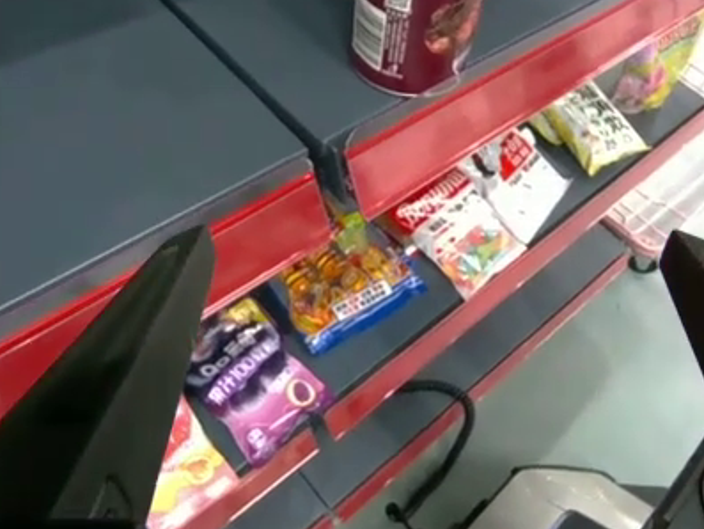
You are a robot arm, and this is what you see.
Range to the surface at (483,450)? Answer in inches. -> 45.4
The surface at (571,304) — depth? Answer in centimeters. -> 125.3
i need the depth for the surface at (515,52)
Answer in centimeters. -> 33.5
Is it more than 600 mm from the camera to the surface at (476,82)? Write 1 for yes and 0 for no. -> 0
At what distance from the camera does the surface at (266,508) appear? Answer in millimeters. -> 966
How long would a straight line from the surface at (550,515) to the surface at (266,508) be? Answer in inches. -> 18.0
